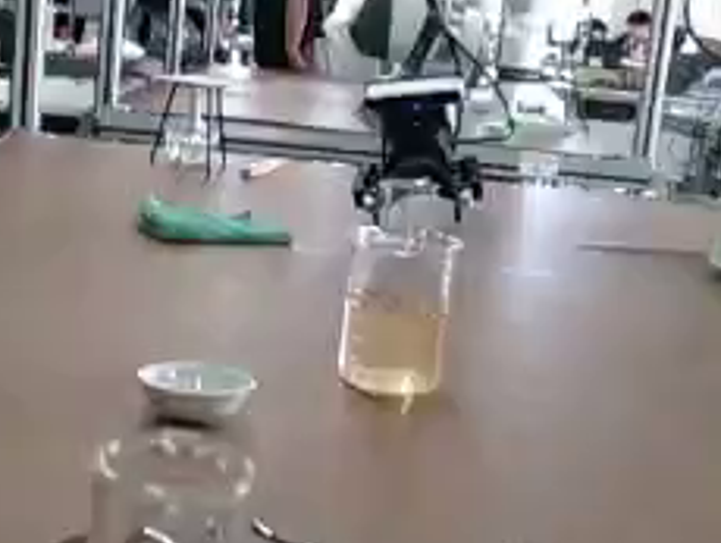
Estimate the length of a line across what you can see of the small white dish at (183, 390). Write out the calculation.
True span ≈ 5.8 cm
Edge pixels: (145, 393), (249, 393)
Apparent span = 249 - 145 = 104 px
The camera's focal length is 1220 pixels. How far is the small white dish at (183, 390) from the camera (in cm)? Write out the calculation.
Depth = focal length × true span / apparent span = 1220 × 5.8 / 104 = 68.0 cm
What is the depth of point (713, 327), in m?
1.06
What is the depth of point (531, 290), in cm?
114.4
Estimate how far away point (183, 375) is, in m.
0.72
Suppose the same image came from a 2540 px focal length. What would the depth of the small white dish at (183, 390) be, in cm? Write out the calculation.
Depth = focal length × true span / apparent span = 2540 × 5.8 / 104 = 141.7 cm
